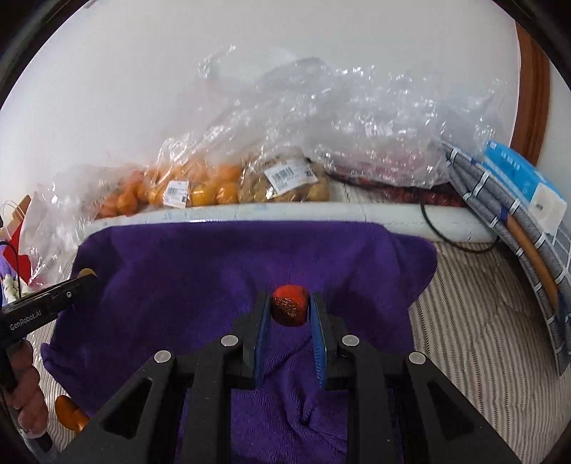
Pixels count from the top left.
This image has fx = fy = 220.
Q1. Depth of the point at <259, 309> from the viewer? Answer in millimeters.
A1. about 98 mm

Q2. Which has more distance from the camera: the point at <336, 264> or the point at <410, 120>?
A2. the point at <410, 120>

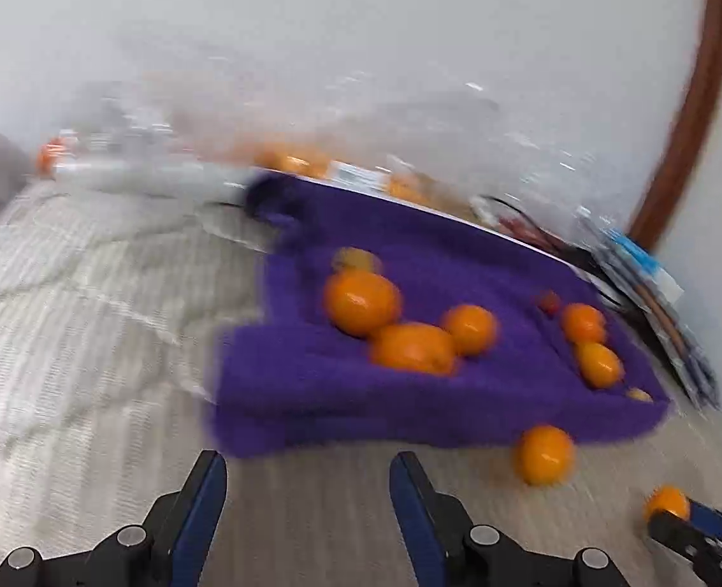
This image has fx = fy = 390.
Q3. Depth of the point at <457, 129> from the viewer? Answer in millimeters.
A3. about 469 mm

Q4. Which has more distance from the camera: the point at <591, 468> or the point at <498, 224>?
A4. the point at <498, 224>

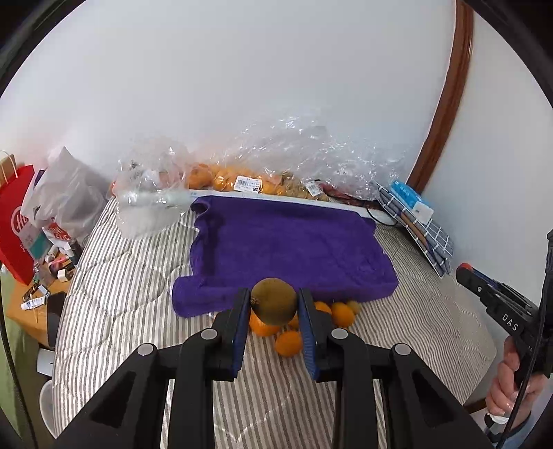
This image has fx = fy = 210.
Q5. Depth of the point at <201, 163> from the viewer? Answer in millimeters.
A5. about 478 mm

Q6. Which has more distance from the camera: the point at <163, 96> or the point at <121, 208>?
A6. the point at <163, 96>

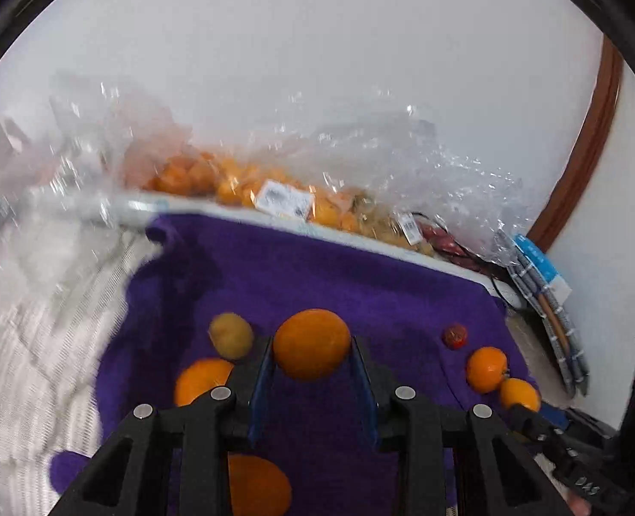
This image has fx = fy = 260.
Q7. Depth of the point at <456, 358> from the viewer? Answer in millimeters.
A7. about 208 mm

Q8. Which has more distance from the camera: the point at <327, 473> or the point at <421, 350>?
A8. the point at <421, 350>

